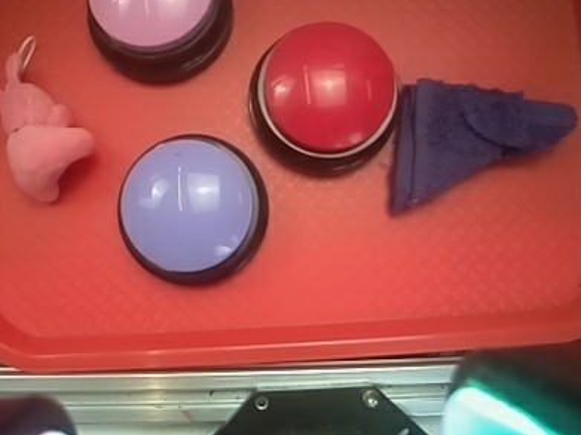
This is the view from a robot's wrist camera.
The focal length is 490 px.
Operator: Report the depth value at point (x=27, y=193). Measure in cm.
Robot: 26.7
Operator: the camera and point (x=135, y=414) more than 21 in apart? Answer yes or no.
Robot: No
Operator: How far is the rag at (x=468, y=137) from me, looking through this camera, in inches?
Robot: 10.9
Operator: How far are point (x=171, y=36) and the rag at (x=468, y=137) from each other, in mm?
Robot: 171
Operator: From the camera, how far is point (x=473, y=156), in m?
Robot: 0.279
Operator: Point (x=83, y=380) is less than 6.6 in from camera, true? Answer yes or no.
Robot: No
